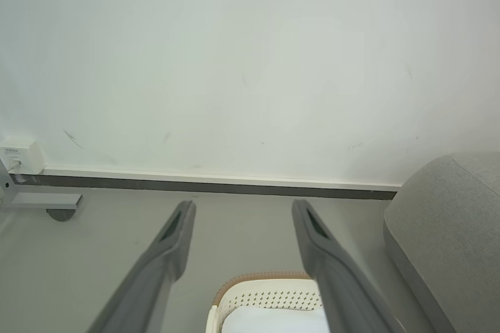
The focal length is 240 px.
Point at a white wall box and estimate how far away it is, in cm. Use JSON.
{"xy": [20, 156], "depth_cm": 65.8}
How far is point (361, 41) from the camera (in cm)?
57.7
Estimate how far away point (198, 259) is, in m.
0.629
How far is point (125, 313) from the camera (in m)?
0.060
